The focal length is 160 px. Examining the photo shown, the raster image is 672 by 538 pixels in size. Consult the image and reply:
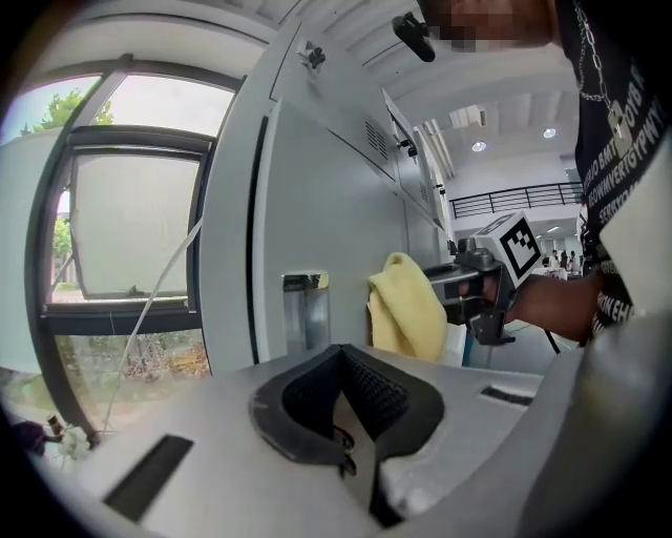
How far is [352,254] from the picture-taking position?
16.6 centimetres

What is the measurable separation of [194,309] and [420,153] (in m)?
1.140

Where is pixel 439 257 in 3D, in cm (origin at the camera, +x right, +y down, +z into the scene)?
(37.4, -3.6, 52.1)

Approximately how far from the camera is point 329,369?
88mm

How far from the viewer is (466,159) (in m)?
4.432

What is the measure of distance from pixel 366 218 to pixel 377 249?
0.045 metres

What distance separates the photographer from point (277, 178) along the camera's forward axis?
0.332 ft

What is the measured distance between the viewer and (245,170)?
0.328ft

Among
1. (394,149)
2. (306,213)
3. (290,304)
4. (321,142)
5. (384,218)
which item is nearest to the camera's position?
(290,304)

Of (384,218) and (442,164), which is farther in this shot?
(442,164)

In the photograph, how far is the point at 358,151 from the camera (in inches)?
8.17

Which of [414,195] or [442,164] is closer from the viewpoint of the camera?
[414,195]

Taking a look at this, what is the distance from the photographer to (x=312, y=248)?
0.411ft

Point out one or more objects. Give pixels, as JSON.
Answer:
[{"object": "window", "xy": [126, 231]}]

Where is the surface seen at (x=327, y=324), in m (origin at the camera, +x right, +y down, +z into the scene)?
(-0.008, 0.047, 0.128)

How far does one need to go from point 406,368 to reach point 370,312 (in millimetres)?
113

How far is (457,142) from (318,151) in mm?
6940

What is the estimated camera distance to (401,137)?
1.259 ft
